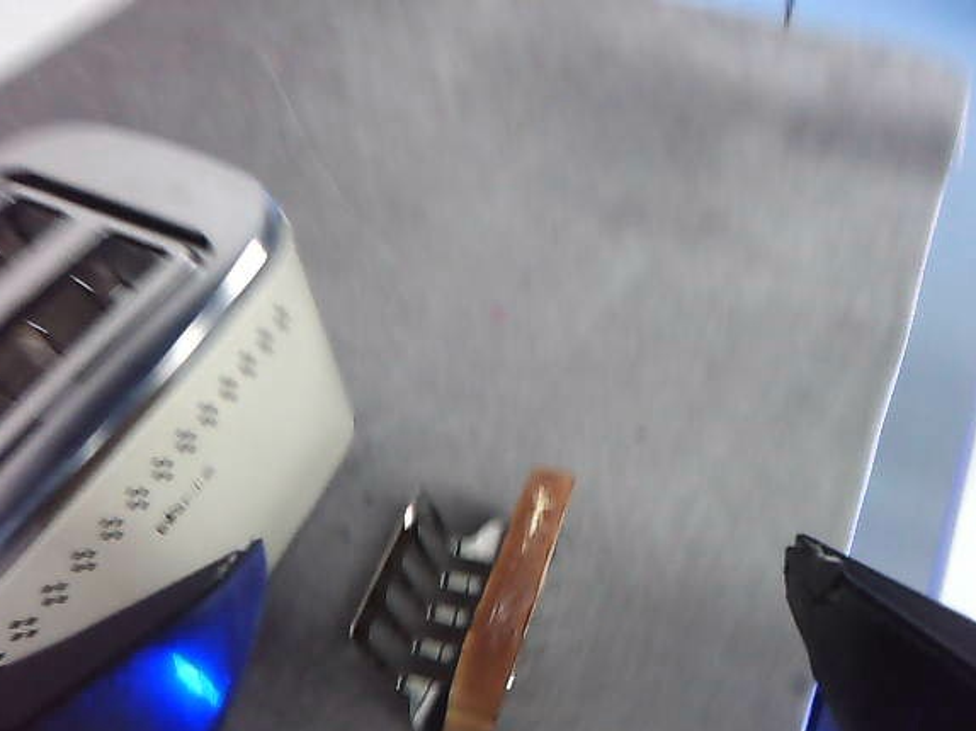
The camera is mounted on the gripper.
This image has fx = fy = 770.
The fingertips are 27.1 centimetres off the countertop.
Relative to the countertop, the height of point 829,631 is 29.7 centimetres.
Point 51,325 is 16.3 centimetres above the countertop.
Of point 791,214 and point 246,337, point 246,337 is higher.
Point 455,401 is 0.0 centimetres above the countertop.
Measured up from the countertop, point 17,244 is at 16.1 centimetres.
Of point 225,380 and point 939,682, point 939,682 is higher.
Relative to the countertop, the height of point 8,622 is 15.3 centimetres.
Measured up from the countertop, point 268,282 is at 16.5 centimetres.
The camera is 39.6 centimetres above the countertop.
